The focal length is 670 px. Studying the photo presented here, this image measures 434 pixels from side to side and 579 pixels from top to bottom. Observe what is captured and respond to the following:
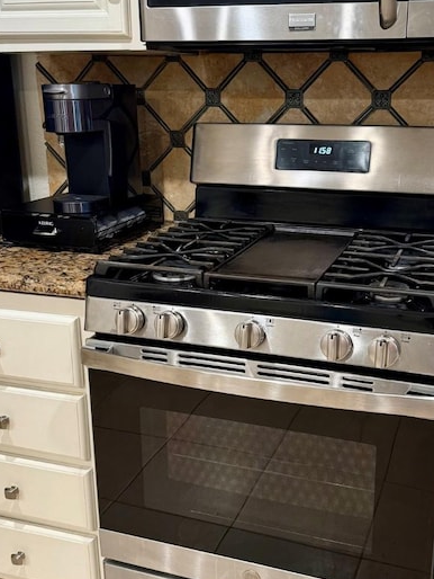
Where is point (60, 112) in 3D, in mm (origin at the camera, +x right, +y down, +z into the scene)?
(-381, -433, 1659)

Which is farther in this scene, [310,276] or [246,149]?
[246,149]

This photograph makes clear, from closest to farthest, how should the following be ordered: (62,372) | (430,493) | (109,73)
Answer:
(430,493) → (62,372) → (109,73)

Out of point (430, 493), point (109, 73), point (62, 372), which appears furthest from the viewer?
point (109, 73)

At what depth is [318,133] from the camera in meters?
1.72

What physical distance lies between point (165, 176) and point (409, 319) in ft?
3.33

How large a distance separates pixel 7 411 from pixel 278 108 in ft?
3.39

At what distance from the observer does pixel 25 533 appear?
1.72 meters

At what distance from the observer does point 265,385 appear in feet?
4.18

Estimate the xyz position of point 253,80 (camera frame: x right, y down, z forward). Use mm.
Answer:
(99, -565, 1803)

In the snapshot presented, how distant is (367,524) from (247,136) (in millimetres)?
1020

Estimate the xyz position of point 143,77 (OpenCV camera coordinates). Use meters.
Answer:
(-0.21, -0.60, 1.90)

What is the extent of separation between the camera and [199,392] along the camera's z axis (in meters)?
1.35

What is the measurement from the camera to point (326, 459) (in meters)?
1.29

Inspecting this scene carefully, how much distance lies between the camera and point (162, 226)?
193cm

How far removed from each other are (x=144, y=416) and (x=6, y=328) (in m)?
0.38

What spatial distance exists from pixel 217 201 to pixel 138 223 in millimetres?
223

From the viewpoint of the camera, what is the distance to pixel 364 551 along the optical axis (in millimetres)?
1318

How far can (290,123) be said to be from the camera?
178cm

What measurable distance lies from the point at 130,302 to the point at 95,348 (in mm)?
142

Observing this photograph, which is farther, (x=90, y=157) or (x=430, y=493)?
(x=90, y=157)

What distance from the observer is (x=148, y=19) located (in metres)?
1.51

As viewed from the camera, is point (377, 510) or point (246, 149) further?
point (246, 149)
